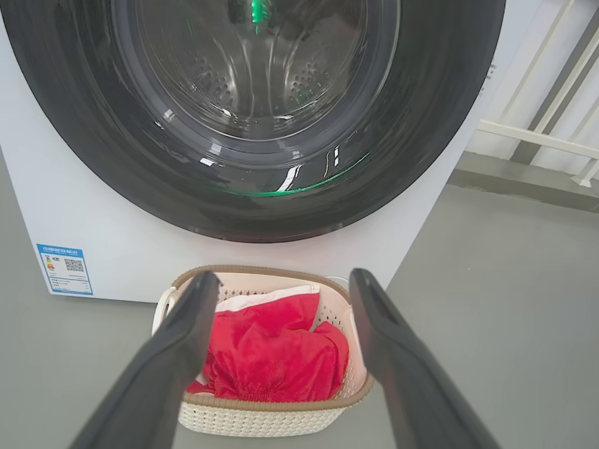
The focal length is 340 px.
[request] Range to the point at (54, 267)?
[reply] 52.9 cm
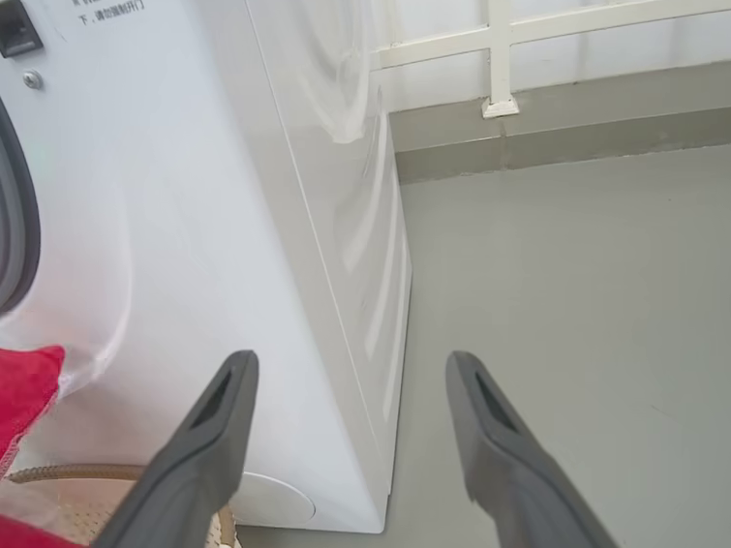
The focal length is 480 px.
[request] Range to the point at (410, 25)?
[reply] 108.7 cm
